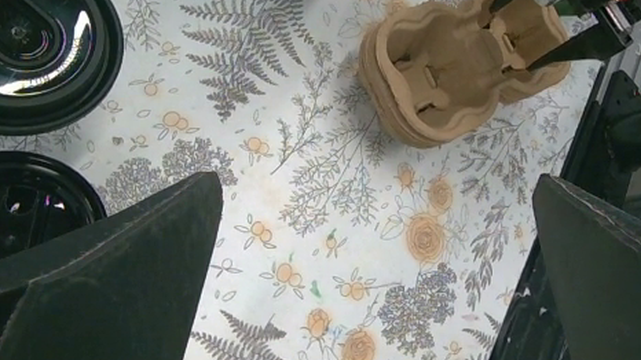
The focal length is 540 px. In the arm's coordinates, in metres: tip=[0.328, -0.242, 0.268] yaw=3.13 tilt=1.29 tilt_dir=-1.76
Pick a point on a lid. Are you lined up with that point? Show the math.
Lid: pixel (37, 28)
Going straight down, the gripper lands at: (176, 261)
Error right in the image ≈ -0.097 m
Error up in the image ≈ 0.087 m
Image right, in the arm's axes = (cos(yaw), sin(yaw)) = (cos(3.13), sin(3.13)) = (-1.000, 0.012)
Image up, in the arm's axes = (-sin(yaw), cos(yaw)) = (-0.012, -1.000)
Move = error right × image right + error up × image up = -0.097 × (-1.000, 0.012) + 0.087 × (-0.012, -1.000) = (0.096, -0.088) m
New position = tip + move = (0.328, -0.242) + (0.096, -0.088) = (0.424, -0.330) m
Length of the move = √(0.096² + (-0.088)²) = 0.130 m
Lined up (within 0.02 m)? 0.130 ≥ 0.02, so no
